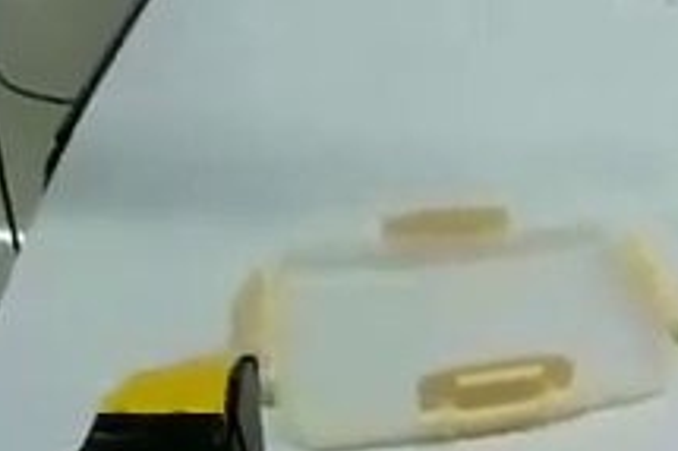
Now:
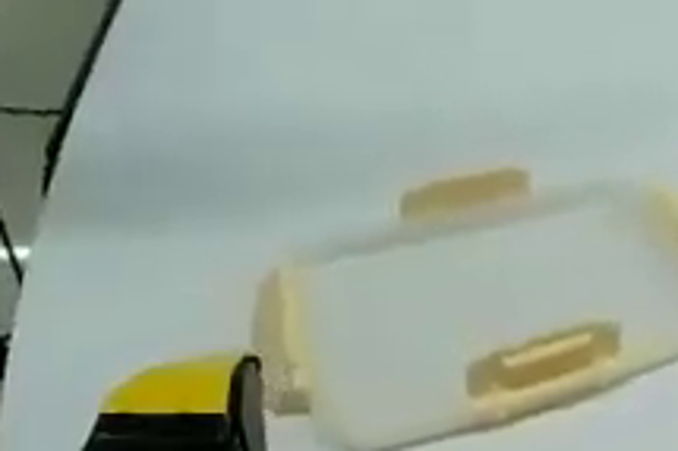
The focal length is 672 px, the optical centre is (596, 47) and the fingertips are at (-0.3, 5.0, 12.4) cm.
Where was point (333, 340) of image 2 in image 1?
[304, 345]
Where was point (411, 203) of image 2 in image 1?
[393, 227]
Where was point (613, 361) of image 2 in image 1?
[562, 394]
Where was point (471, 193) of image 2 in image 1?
[452, 226]
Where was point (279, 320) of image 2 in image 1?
[255, 319]
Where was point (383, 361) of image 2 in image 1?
[349, 369]
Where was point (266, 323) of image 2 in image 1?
[244, 321]
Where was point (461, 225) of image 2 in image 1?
[439, 255]
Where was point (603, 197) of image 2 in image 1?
[578, 242]
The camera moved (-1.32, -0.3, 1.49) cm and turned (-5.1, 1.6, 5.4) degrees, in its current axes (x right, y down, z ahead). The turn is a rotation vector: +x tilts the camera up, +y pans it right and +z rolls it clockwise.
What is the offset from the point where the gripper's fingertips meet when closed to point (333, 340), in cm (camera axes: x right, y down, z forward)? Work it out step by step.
Same point in image 1: (304, 345)
Lens distortion: too large to triangulate
Depth by eye ≈ 24.0 cm
Right of the camera ≈ -10.7 cm
Down from the camera ≈ 12.0 cm
From the fingertips = (right, down, depth) - fingertips = (-10.7, 12.0, 24.0) - (-0.3, 5.0, 12.4) = (-10.4, 7.0, 11.6) cm
Between the fingers? no
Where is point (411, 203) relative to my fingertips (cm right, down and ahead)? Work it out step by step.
Same point in image 1: (393, 227)
Lens distortion: too large to triangulate
Depth by eye ≈ 28.4 cm
Right of the camera ≈ -8.2 cm
Down from the camera ≈ 6.9 cm
From the fingertips = (right, down, depth) - fingertips = (-8.2, 6.9, 28.4) - (-0.3, 5.0, 12.4) = (-7.9, 1.9, 16.0) cm
Between the fingers? no
